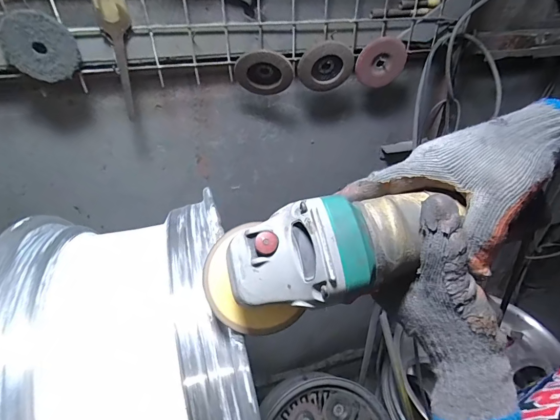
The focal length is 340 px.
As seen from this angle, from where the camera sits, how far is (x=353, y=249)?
0.702ft

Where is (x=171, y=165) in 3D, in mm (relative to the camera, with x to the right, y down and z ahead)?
(-212, -90, 700)

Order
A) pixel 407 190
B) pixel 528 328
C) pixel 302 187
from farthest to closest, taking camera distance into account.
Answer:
pixel 528 328
pixel 302 187
pixel 407 190

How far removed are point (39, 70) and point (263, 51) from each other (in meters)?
0.310

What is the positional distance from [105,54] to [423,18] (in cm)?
51.9

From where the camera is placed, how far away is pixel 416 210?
0.234 metres

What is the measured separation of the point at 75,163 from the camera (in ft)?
2.145

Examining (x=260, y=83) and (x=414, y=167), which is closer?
(x=414, y=167)

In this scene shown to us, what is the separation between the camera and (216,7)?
0.516 metres

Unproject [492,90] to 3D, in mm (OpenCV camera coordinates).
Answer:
(539, -303, 818)

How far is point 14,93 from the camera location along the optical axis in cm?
56.1

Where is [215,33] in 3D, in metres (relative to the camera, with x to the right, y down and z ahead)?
(-0.096, -0.270, 0.530)

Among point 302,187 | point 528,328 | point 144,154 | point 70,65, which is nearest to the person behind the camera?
point 70,65

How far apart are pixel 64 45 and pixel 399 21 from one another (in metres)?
0.516

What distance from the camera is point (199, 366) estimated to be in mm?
286

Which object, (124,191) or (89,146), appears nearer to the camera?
(89,146)

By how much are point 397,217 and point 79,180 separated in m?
0.639

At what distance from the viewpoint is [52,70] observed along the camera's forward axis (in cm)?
50.3

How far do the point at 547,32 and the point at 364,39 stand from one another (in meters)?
0.462

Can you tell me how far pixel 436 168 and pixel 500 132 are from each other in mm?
52

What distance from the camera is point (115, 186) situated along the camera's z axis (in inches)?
27.55

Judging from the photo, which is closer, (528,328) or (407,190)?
(407,190)

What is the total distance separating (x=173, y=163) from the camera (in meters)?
0.698
